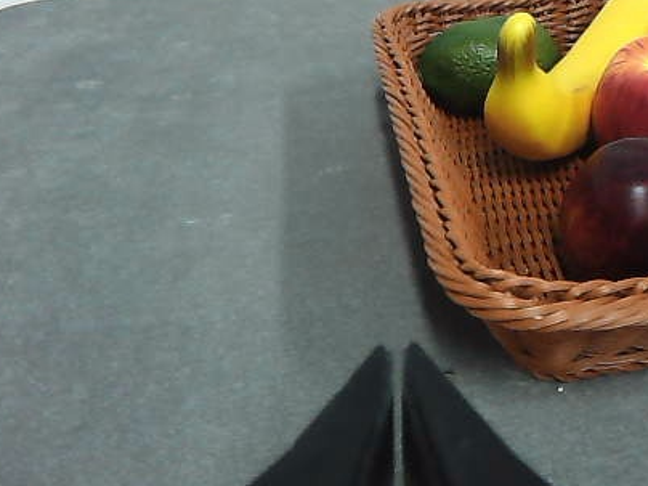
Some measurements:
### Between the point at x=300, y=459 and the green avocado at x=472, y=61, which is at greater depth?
the green avocado at x=472, y=61

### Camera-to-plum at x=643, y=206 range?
10.0 inches

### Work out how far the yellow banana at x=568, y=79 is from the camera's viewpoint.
13.8 inches

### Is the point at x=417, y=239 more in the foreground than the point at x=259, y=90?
yes

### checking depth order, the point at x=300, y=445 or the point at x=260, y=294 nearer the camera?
the point at x=300, y=445

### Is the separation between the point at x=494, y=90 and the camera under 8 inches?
no

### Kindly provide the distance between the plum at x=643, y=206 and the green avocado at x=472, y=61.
6.8 inches

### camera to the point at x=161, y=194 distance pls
16.0 inches

